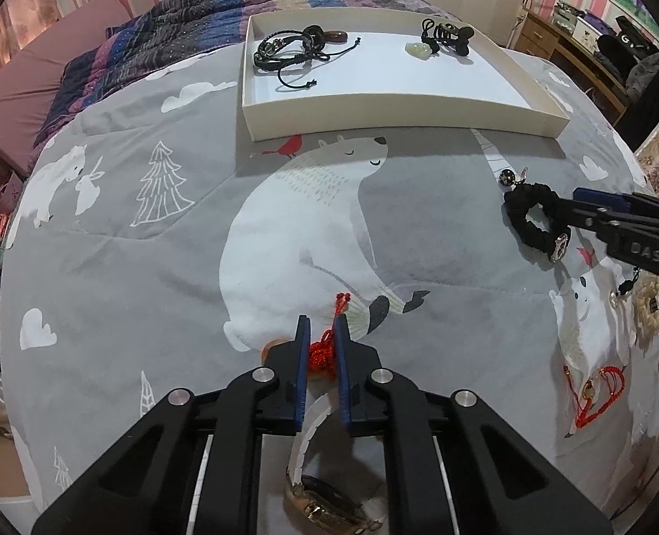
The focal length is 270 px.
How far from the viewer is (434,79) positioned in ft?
0.718

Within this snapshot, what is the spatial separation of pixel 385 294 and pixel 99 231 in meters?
0.209

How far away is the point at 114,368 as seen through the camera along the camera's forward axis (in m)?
0.120

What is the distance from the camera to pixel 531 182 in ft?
0.579

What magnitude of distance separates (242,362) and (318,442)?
0.185 ft

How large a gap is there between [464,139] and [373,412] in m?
0.214

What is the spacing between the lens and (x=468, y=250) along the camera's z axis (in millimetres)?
153

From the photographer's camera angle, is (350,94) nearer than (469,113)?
Yes

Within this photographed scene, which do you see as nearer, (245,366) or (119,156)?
(245,366)

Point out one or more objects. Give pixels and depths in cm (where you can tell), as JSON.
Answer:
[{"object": "amber pendant", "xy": [320, 352], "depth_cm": 11.5}, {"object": "white strap", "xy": [331, 508]}, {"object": "red cord bracelet", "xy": [599, 390]}]

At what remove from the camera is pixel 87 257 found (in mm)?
144

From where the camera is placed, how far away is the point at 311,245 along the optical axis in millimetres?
152

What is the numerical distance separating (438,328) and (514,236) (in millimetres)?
91

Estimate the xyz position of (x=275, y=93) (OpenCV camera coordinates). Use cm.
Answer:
(-4.7, -15.1, 19.9)

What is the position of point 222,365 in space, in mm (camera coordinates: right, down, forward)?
(-55, 51, 127)

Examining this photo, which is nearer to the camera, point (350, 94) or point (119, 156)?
point (350, 94)

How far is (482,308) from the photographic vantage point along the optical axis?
0.461 ft

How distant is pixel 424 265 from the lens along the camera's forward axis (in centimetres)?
14.9
